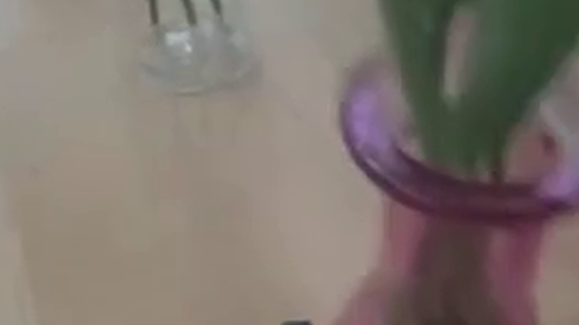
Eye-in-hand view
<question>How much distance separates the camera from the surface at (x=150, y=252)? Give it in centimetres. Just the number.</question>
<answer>25.5</answer>
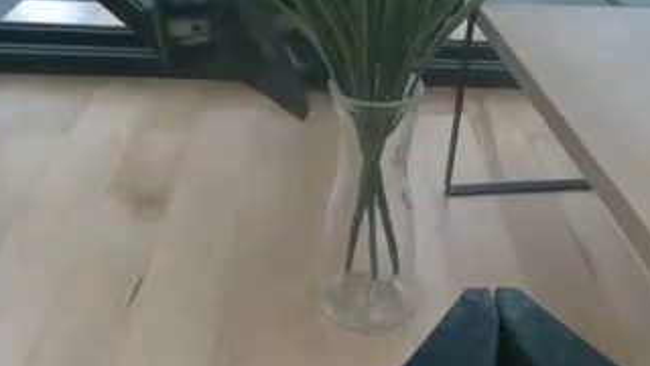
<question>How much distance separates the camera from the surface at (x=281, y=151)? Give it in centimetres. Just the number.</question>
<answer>54.0</answer>
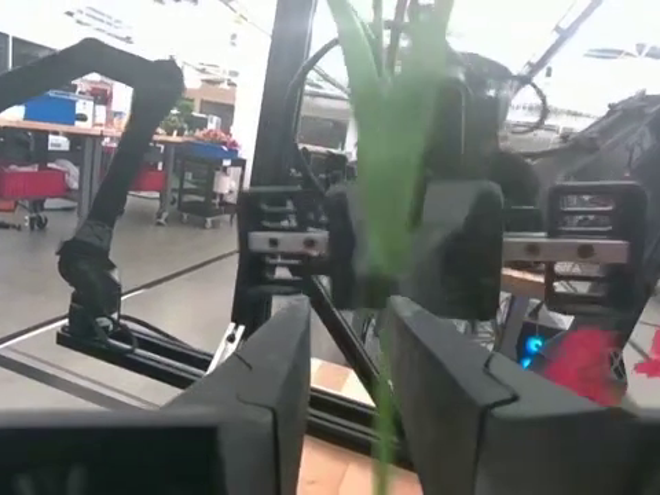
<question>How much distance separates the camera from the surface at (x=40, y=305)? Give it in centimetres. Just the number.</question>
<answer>247.1</answer>
